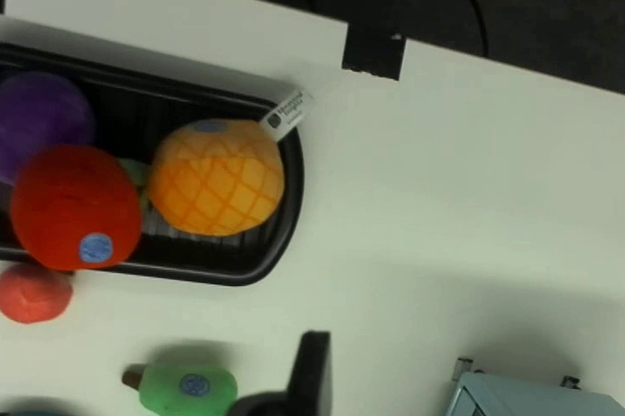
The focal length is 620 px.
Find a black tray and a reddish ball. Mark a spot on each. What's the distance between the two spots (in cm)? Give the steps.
Black tray: pixel (144, 105), depth ≈ 47.2 cm
Reddish ball: pixel (76, 213), depth ≈ 38.6 cm
Gap in the image plane ≈ 9.1 cm
Depth gap = 47.2 − 38.6 = 8.6 cm
Straight-line distance = √(gap in the image plane² + depth gap²) = √(9.1² + 8.6²) = 12.5 cm
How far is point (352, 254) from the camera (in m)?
0.569
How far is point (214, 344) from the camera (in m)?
0.564
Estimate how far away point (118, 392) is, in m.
0.557
